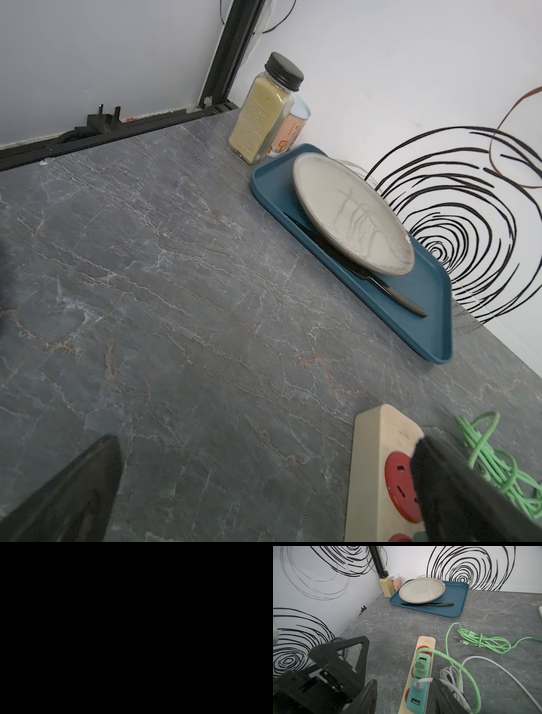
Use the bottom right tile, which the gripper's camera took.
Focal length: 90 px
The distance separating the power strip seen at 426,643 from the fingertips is 16cm.
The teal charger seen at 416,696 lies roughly 6cm from the fingertips.
